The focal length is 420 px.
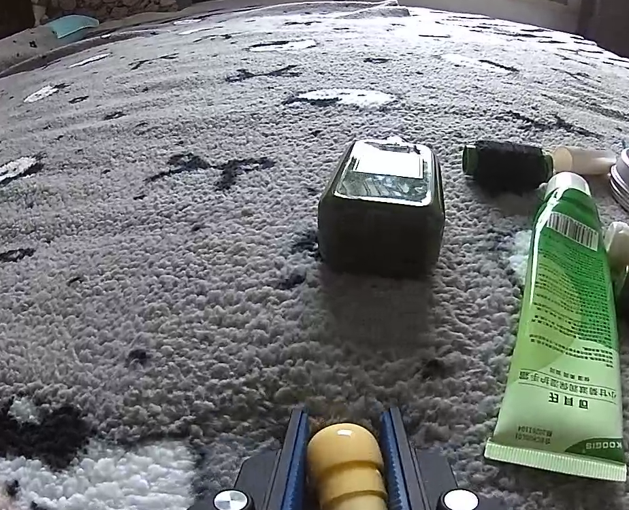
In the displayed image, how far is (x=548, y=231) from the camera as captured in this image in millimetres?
168

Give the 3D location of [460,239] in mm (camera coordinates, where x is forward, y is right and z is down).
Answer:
(191, 69, -9)

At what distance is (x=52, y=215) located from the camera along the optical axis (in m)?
0.234

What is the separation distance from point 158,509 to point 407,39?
0.633m

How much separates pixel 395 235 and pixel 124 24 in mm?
1389

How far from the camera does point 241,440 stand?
0.374ft

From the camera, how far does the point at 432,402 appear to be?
0.120 m

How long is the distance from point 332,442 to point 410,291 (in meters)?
0.077

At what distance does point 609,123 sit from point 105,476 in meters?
0.495

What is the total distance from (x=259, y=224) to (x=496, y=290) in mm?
113

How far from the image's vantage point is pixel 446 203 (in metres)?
0.219

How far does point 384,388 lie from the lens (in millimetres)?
126

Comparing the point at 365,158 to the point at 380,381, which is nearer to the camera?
the point at 380,381

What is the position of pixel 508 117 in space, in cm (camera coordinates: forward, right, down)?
(32.1, 16.2, -12.4)

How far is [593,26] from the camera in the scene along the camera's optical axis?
121.1 centimetres

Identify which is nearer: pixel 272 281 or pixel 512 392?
pixel 512 392

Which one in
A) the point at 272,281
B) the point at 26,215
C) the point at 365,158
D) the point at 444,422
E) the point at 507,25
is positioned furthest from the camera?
the point at 507,25

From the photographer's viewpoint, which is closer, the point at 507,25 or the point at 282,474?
the point at 282,474

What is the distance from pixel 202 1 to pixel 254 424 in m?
1.625

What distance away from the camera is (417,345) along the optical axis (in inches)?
5.44

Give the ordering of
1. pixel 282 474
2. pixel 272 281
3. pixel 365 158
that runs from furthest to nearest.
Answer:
pixel 365 158 → pixel 272 281 → pixel 282 474

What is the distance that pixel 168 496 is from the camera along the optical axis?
0.328ft

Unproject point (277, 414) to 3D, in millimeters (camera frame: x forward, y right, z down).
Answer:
(120, -12, 48)
